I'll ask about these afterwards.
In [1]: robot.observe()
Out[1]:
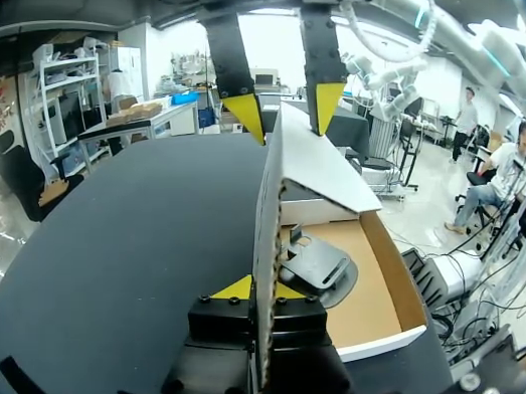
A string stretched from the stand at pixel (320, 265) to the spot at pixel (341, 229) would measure 9.6 cm.
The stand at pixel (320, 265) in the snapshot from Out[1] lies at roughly 22.5 cm from the camera.
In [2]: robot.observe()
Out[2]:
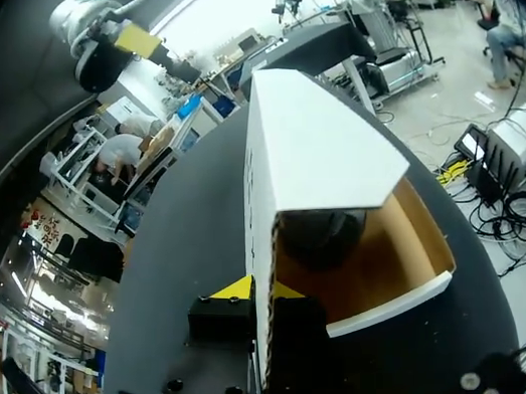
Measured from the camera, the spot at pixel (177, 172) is 68.4 cm away.
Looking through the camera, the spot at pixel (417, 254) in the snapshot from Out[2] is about 13.3 cm away.
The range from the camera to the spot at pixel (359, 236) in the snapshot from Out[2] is 17.5 cm.
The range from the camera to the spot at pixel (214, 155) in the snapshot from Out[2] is 54.2 cm.
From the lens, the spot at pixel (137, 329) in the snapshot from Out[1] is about 16.1 cm away.
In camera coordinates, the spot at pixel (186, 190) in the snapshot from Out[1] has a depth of 39.3 cm.
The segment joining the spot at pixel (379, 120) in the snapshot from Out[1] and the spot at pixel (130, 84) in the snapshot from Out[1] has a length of 390.4 cm.
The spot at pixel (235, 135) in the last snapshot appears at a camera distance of 54.2 cm.
